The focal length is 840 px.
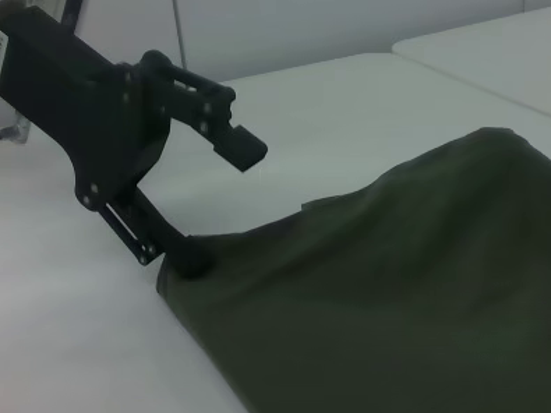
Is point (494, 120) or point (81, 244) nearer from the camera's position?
point (81, 244)

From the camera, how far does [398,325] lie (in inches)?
15.40

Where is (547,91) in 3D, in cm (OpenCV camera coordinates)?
(21.6, -9.2, 67.0)

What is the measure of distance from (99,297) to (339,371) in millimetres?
147

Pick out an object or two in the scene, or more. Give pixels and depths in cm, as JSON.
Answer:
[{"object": "shirt", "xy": [502, 309], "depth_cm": 39.5}]

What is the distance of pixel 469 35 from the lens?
0.838 meters

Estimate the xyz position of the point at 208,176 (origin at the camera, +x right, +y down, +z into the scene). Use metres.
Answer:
(-0.046, -0.021, 0.580)

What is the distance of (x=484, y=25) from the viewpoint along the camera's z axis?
86.5 cm

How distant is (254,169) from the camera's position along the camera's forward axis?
584 millimetres

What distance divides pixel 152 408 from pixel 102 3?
0.456 m

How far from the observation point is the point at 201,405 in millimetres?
361

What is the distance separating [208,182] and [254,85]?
0.689 feet

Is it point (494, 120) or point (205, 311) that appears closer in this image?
point (205, 311)

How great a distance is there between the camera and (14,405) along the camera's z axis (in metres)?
0.374

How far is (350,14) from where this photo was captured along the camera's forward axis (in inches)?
32.39

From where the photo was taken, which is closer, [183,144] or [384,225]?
[384,225]

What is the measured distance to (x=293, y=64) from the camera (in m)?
0.817

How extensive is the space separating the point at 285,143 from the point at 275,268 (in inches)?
7.94
